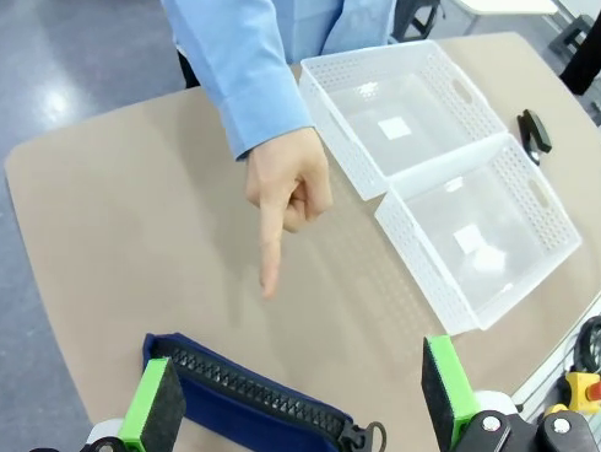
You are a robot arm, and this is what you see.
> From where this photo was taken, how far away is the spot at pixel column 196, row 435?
41.2 cm
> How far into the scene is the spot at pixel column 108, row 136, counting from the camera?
53.8 cm
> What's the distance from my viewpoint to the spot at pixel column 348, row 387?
48.3 cm
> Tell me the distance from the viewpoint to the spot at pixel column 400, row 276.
57.0 cm
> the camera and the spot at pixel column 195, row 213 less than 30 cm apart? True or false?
false
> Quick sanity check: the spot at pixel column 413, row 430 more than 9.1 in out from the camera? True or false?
true
